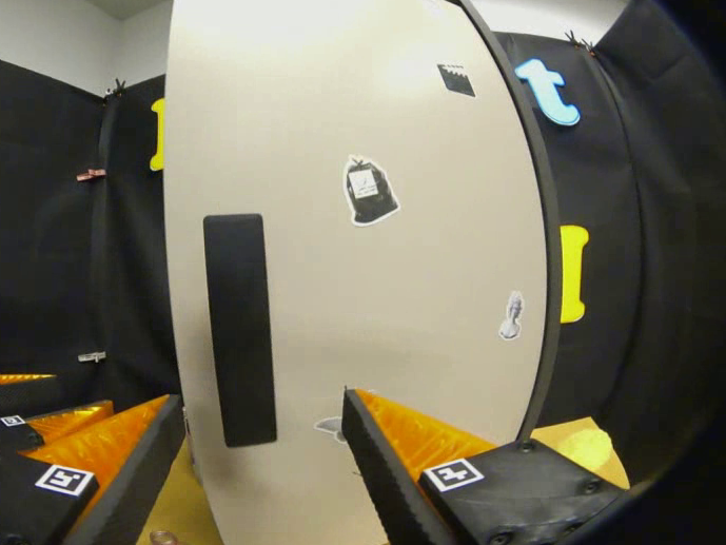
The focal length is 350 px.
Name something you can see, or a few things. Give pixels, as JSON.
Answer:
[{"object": "handle", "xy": [238, 326]}]

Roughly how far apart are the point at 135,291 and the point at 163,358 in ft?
0.861

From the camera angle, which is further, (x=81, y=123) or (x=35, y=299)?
(x=81, y=123)

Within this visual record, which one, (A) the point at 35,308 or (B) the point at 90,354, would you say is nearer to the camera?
(A) the point at 35,308

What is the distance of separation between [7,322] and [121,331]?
1.273 ft

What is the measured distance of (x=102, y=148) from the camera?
0.886 meters

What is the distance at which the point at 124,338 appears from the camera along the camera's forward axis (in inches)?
34.08

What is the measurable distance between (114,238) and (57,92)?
72.5 centimetres

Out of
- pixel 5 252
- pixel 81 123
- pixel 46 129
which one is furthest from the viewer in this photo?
pixel 81 123

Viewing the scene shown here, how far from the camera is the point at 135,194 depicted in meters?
0.883

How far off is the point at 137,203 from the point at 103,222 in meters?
0.157

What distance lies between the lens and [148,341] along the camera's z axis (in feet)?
2.867

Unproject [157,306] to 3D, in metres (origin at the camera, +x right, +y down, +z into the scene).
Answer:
(-0.609, 0.129, 0.879)

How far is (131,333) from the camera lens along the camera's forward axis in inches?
34.25

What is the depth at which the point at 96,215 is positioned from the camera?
0.867 meters

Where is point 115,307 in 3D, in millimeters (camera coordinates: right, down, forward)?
(-778, 148, 868)

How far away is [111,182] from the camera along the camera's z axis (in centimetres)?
88.3

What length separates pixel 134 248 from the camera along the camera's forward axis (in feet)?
2.888
